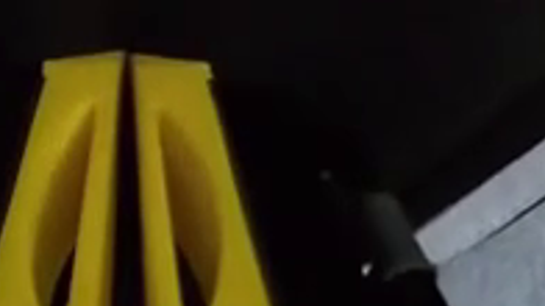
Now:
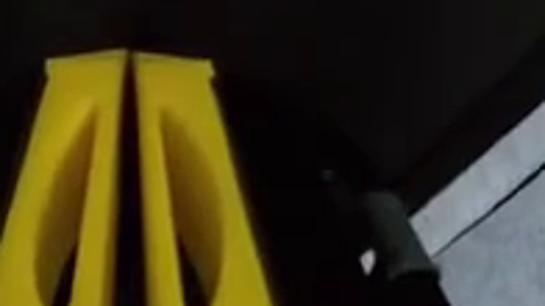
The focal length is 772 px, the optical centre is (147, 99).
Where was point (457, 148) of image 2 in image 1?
[458, 166]
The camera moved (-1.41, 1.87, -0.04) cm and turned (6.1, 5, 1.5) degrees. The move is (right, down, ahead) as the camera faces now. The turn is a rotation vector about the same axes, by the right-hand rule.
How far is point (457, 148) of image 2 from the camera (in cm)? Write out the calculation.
In image 1: (458, 166)
Lens distortion: too large to triangulate
Estimated depth ≈ 15.6 cm
